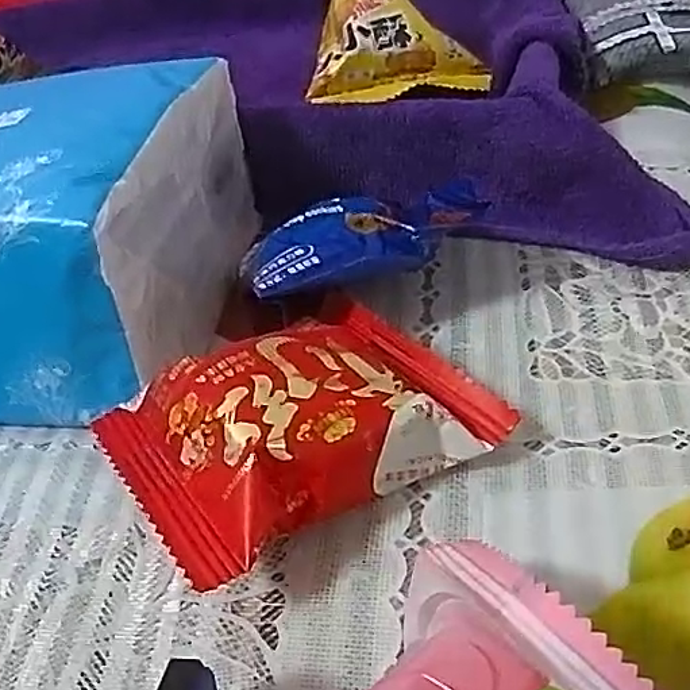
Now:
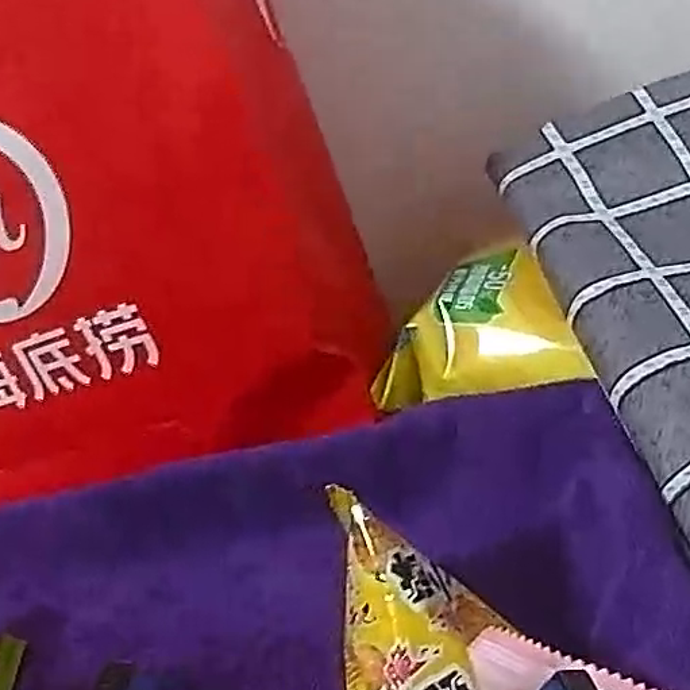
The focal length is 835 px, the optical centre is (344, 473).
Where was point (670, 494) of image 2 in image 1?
out of view
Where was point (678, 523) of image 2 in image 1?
[567, 5]
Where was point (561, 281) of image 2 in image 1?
out of view
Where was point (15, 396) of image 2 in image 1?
out of view
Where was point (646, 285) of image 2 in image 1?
out of view
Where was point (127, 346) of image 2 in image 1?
out of view
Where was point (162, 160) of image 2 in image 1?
out of view
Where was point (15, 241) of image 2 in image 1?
out of view
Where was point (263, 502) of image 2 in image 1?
out of view
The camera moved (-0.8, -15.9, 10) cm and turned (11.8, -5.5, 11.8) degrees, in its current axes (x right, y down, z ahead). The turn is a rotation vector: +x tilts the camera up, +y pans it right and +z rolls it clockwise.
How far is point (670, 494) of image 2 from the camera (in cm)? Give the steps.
Same point in image 1: out of view, so can't triangulate
Depth ≈ 22.5 cm
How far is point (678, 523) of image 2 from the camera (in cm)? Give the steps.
Same point in image 1: (567, 5)
Lens distortion: too large to triangulate
Depth ≈ 22.0 cm
